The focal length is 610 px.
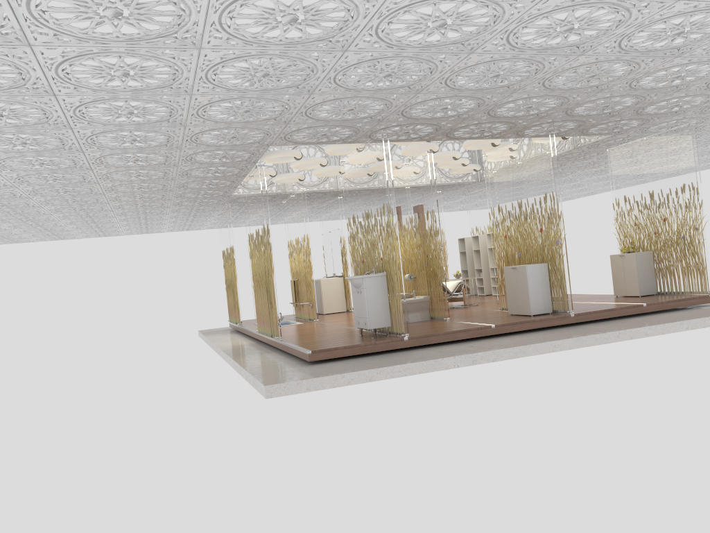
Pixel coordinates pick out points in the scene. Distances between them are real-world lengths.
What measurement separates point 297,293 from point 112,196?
413 cm

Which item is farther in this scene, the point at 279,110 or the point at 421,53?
the point at 279,110

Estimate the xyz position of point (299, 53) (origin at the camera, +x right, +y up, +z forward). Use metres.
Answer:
(-0.48, 1.85, 5.34)

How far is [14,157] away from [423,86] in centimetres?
534

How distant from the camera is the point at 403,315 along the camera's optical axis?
7.76 metres

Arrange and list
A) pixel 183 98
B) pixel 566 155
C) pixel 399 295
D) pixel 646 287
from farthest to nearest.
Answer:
pixel 566 155 > pixel 646 287 > pixel 399 295 > pixel 183 98

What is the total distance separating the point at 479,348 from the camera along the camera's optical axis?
7217 millimetres

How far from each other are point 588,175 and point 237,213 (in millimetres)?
9404

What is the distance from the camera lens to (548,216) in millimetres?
8717

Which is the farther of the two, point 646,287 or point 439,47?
point 646,287

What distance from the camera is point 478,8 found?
4.74 meters

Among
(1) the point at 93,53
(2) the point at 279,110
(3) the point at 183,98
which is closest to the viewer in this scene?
(1) the point at 93,53

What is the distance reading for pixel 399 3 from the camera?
4515 mm

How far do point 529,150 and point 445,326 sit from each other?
9.42 feet

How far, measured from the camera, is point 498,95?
731 cm

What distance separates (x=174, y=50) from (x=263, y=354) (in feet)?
16.0

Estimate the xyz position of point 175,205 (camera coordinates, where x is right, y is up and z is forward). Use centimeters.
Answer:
(-404, 138, 1381)

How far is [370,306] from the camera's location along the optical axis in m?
7.95

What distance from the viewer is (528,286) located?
8.71 meters

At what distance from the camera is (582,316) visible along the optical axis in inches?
334

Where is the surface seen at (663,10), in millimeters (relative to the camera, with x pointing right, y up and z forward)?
(2589, 2146, 5166)

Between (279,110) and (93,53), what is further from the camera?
(279,110)

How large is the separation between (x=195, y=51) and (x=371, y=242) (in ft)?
13.1
